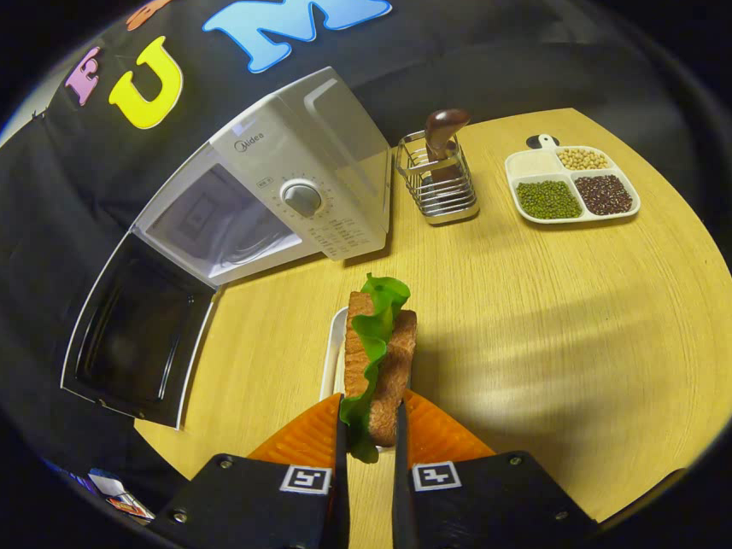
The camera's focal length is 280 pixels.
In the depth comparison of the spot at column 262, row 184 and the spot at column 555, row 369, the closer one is the spot at column 555, row 369.
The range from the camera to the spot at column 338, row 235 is 30 cm.
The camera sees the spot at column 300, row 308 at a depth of 36 cm.
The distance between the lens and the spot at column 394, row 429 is 11 cm.
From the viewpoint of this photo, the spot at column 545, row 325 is 19 cm away.
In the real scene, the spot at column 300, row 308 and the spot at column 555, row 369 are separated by 31 cm, point to point.
